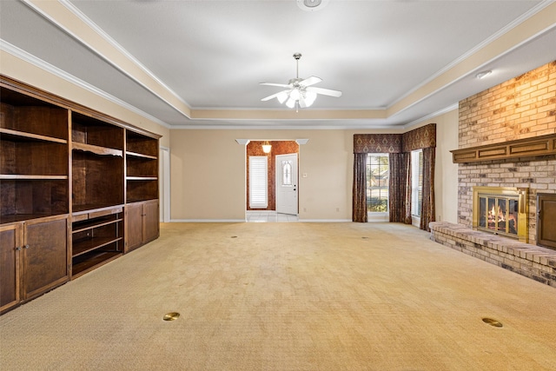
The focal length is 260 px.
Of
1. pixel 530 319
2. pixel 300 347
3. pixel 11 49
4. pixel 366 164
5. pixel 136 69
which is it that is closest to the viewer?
pixel 300 347

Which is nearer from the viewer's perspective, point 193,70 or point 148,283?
point 148,283

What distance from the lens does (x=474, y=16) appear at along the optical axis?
2793 millimetres

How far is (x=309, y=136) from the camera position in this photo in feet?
24.4

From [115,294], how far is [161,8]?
2.93 meters

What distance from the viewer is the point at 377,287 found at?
9.43 feet

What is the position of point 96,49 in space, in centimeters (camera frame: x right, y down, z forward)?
(-206, -155, 302)

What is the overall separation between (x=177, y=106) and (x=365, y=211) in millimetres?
5375

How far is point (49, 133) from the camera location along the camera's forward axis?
2.97 m

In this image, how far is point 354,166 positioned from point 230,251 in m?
4.47

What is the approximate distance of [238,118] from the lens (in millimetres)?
6484

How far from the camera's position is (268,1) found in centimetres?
257

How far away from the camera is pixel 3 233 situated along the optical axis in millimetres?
2309

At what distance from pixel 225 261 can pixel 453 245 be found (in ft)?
12.4

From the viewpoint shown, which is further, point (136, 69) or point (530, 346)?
point (136, 69)

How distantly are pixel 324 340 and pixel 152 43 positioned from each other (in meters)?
3.78

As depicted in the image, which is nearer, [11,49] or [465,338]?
[465,338]

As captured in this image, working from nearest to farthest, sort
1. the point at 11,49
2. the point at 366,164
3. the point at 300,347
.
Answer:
the point at 300,347 → the point at 11,49 → the point at 366,164

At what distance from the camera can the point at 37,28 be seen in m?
2.54

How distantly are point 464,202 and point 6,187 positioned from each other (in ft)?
22.3

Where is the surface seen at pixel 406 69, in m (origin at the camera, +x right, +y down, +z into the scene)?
(2.04, -1.84, 4.22)

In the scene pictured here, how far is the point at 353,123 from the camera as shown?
7.02 m

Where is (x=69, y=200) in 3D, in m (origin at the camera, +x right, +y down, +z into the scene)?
(-2.39, 0.17, 3.04)
